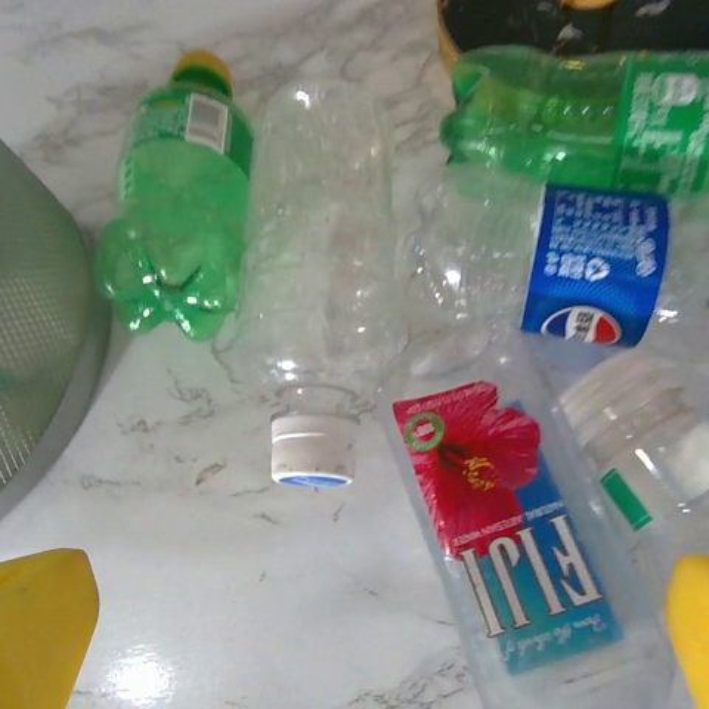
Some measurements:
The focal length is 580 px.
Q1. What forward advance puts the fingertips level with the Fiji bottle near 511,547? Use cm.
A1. 5.9 centimetres

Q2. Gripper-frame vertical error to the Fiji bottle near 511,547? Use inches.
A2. Down 1.8 inches

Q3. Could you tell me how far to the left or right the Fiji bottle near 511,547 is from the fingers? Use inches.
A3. Right 1.5 inches

